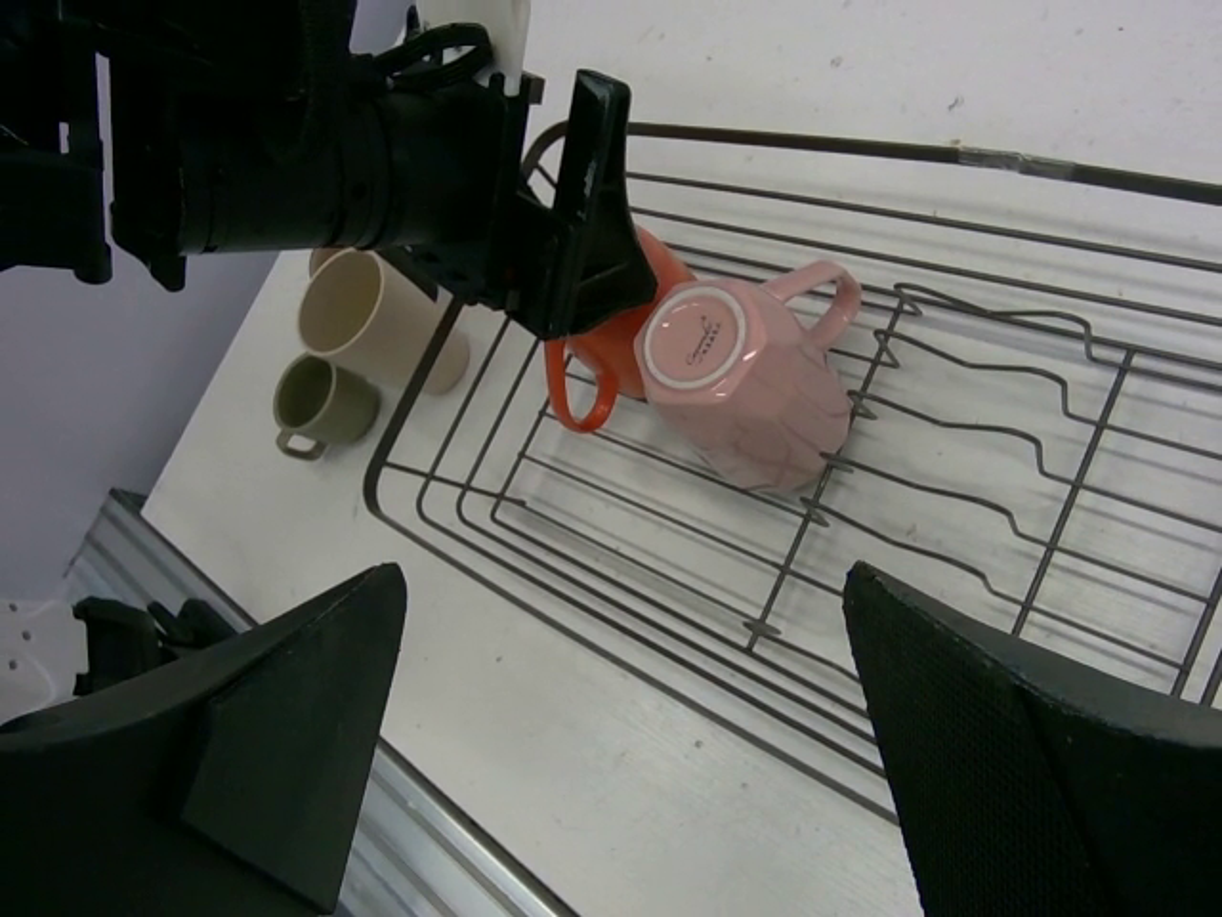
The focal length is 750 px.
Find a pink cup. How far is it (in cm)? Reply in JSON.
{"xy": [736, 373], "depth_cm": 30.5}
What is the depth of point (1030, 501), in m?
0.361
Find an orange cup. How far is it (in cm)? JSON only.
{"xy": [604, 348], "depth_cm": 40.6}
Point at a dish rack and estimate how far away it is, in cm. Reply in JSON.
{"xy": [1028, 463], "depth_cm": 36.6}
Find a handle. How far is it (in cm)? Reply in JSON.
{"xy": [799, 281], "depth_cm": 35.0}
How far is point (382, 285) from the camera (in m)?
0.475
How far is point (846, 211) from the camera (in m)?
0.451
